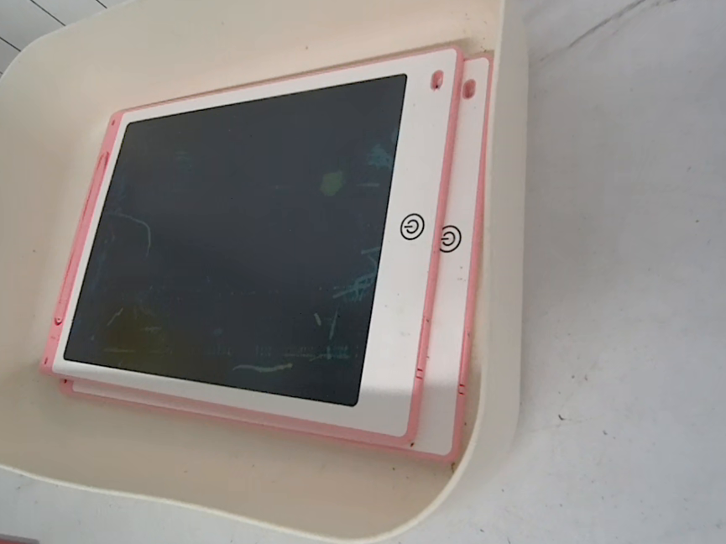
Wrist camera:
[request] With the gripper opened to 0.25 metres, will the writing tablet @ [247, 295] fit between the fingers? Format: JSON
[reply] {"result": true}
